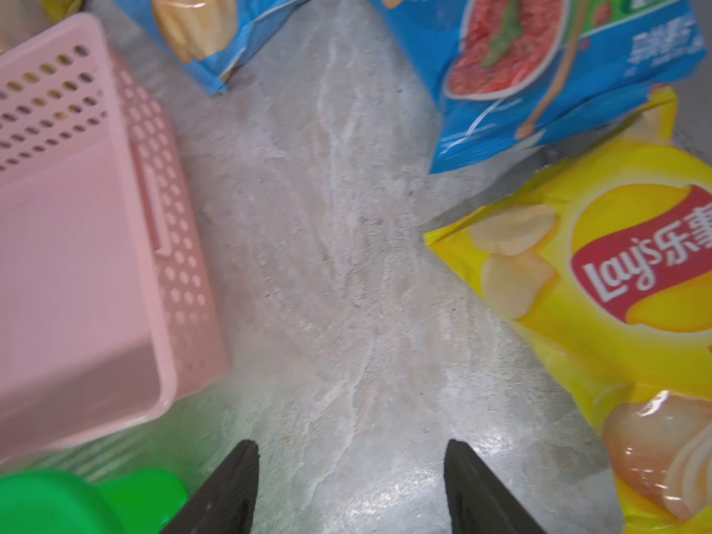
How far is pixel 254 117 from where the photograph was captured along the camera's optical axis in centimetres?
27.2

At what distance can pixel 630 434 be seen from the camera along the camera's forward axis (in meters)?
0.137

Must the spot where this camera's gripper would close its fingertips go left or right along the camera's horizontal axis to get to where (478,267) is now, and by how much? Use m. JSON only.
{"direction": "right", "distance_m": 0.080}

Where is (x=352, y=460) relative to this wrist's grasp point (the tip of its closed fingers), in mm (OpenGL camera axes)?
(-2, -80, -124)

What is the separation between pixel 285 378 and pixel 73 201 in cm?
26.8

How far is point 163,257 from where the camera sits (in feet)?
0.624

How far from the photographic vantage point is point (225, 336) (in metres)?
0.246

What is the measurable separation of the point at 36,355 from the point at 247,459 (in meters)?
0.334

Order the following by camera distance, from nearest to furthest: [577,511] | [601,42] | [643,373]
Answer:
[643,373] → [601,42] → [577,511]

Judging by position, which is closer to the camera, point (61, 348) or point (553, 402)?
point (553, 402)

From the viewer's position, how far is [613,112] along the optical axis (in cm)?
19.0

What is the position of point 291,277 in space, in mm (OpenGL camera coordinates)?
(-53, -9, -245)

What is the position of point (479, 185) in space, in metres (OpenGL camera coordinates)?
(0.094, 0.057, -0.233)

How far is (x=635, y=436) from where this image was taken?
137mm

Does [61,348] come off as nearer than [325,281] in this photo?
No

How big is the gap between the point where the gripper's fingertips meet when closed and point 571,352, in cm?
13.7

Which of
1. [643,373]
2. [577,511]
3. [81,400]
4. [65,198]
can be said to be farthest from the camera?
[65,198]

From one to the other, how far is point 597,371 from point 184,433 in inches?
11.40

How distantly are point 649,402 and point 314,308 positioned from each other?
0.651 feet

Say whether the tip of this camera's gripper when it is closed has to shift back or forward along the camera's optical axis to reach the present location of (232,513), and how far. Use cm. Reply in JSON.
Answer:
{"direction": "back", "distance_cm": 2.7}

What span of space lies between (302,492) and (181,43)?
333mm

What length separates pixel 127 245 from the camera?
27.3 centimetres

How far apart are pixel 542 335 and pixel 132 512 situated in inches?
10.45

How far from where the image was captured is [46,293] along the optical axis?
27.9 cm

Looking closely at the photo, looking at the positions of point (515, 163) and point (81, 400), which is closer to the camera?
point (515, 163)

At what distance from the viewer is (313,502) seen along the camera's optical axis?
0.216 m

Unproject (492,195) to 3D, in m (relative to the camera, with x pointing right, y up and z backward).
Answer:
(0.104, 0.050, -0.231)
